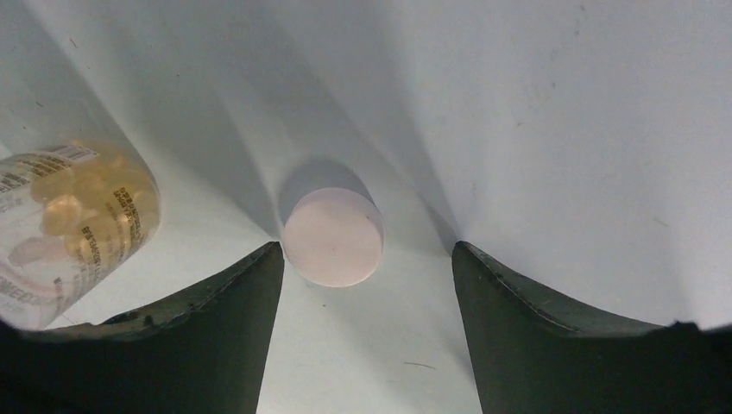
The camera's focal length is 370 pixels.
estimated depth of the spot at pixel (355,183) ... 14.2 cm.
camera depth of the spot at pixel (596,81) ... 11.9 cm.
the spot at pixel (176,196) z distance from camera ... 15.2 cm.
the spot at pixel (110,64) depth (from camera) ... 13.1 cm.
